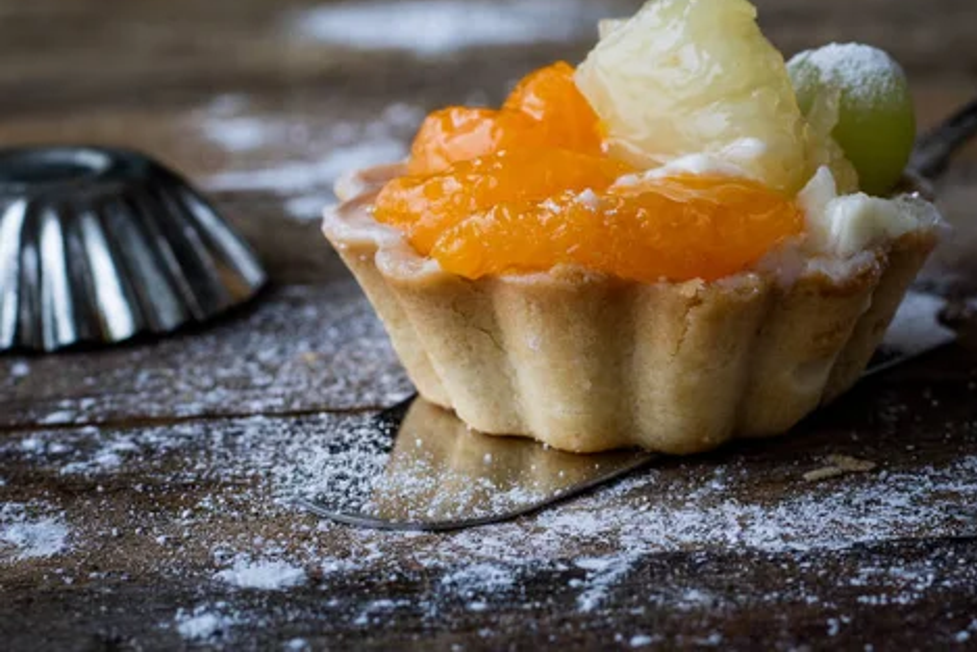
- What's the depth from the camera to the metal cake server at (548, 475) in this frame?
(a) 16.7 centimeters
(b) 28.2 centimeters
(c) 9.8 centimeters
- b
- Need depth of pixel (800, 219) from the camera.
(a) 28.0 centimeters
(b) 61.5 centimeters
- a
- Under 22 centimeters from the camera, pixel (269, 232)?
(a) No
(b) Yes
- a
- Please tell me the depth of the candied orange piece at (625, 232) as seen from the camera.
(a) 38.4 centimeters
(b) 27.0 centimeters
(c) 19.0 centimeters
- b
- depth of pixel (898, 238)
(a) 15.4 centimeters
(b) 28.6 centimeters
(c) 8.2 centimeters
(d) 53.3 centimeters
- b
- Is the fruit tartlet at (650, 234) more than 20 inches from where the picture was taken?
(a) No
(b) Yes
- a
